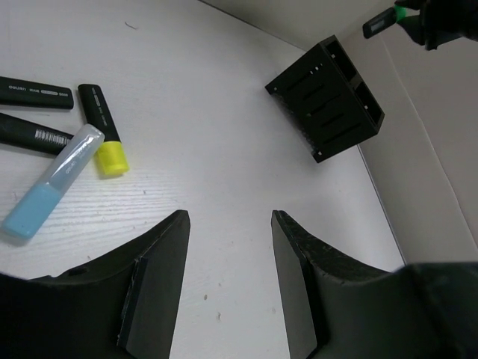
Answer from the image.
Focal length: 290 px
Operator: Suppose the light blue marker at (33, 209) was the goal and the gripper had been traveling to the right as the camera sees it. Has it overshot or stopped short?
[A] overshot
[B] stopped short
Robot: [A] overshot
Operator: Poking the light blue marker at (33, 209) so it drifts toward the yellow-capped highlighter at (112, 158): left or right side, as the camera sees it?
[A] left
[B] right
Robot: [A] left
Operator: To centre the yellow-capped highlighter at (112, 158) in the frame, would a left or right pan of the camera help?
[A] left
[B] right
Robot: [A] left
